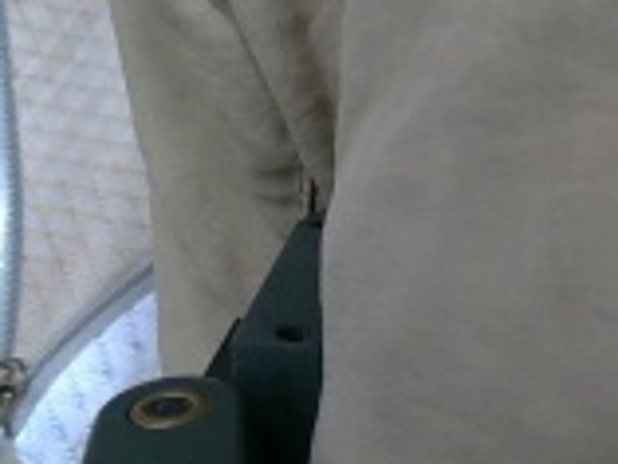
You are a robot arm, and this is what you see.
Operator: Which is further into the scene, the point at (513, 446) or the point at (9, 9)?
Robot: The point at (9, 9)
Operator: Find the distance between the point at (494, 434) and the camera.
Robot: Around 2.4 inches
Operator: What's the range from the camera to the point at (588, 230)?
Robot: Around 2.3 inches
